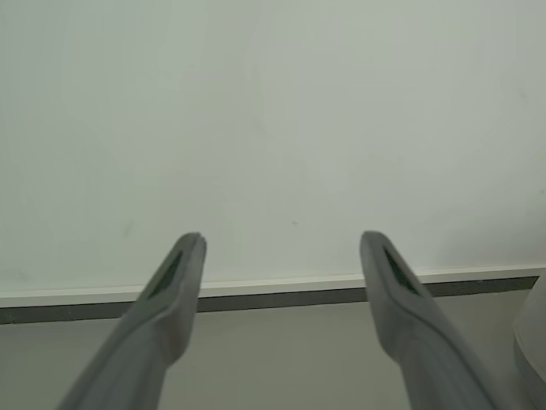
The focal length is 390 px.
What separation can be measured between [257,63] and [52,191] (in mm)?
351

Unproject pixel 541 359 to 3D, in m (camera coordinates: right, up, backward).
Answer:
(0.385, -0.220, -0.534)

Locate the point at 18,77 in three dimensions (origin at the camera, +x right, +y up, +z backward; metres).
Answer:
(-0.322, 0.161, -0.485)

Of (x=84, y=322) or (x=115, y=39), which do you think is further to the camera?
(x=84, y=322)

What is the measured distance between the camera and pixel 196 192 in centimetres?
60.5

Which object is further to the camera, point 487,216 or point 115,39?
point 487,216

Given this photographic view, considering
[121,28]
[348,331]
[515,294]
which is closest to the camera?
[121,28]

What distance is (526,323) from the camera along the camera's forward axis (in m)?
0.57

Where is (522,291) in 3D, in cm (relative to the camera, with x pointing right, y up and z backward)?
(55.3, -19.1, -83.6)

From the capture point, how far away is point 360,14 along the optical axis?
0.52 meters

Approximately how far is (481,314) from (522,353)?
214 mm

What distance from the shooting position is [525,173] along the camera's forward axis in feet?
2.28

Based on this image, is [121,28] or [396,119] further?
[396,119]

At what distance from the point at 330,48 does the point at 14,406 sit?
67.9 centimetres

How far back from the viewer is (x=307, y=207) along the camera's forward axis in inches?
25.73

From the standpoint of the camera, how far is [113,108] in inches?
20.59

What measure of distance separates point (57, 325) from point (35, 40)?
46.7 cm

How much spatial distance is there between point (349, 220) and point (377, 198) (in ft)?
0.20

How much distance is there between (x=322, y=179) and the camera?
0.63m

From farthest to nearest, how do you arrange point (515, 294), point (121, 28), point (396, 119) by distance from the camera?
point (515, 294) > point (396, 119) > point (121, 28)

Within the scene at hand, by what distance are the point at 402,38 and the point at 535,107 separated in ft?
0.91

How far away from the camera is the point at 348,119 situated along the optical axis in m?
0.59

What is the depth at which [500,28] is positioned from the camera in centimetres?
55.6
